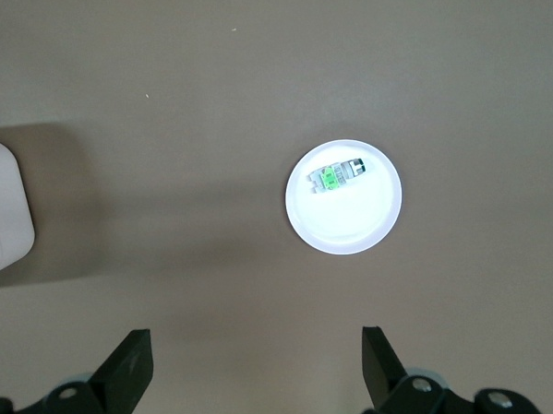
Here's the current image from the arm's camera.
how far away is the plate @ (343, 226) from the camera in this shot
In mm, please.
588
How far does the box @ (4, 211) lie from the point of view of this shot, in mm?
508
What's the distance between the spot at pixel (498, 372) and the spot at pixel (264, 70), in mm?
666
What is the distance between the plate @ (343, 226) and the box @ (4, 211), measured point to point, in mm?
506
